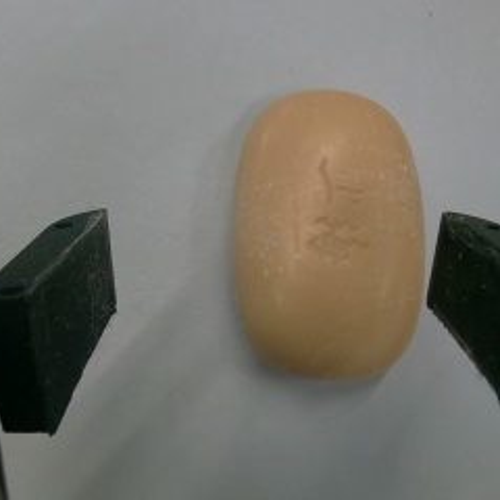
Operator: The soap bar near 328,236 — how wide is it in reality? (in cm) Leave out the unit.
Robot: 5.7
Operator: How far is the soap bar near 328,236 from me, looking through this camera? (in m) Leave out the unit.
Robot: 0.128
